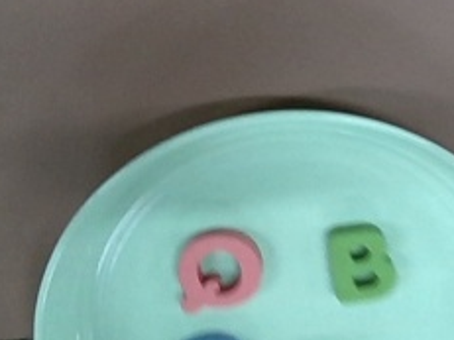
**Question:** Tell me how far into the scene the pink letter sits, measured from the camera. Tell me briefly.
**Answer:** Looks like 296 mm.

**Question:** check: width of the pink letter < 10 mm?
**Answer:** no

